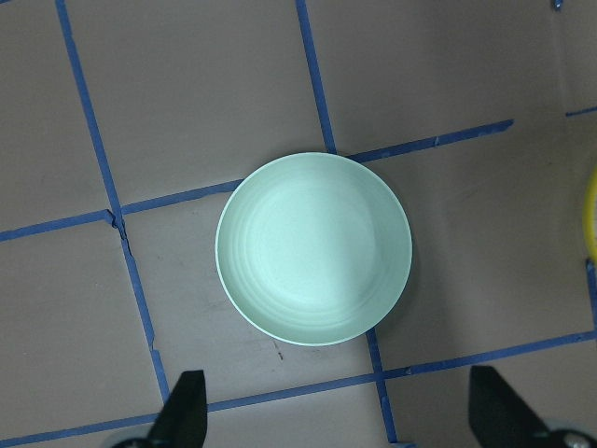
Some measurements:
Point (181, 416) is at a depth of 4.7 inches.
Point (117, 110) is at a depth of 18.0 inches.
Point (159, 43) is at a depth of 17.6 inches.
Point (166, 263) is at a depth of 18.8 inches.
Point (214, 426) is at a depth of 19.7 inches.
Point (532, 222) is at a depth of 18.0 inches.
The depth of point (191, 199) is 18.4 inches.
